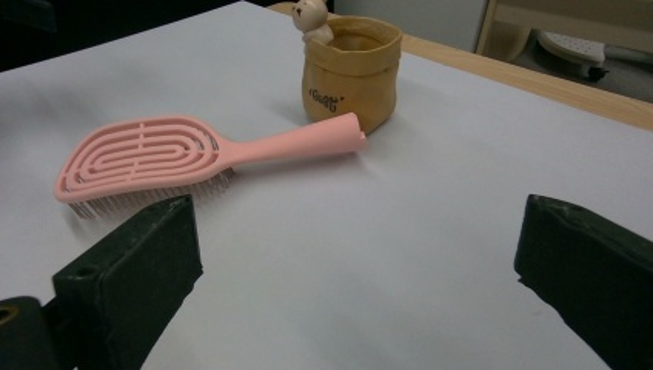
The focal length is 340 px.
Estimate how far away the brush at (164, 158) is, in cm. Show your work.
Actual size ≈ 21.4 cm
Endpoints: (56, 180), (357, 120)
Size in the image = √((357 − 56)² + (180 − 120)²) = 307 px
Depth = focal length × actual size / size in the image = 340 × 21.4 / 307 = 23.7 cm
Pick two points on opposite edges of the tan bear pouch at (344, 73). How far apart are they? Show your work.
Actual size ≈ 7.5 cm
Endpoints: (303, 69), (395, 78)
Size in the image = √((395 − 303)² + (78 − 69)²) = 92 px
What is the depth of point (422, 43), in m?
0.479
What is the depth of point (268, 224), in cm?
22.7
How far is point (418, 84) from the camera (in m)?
0.357
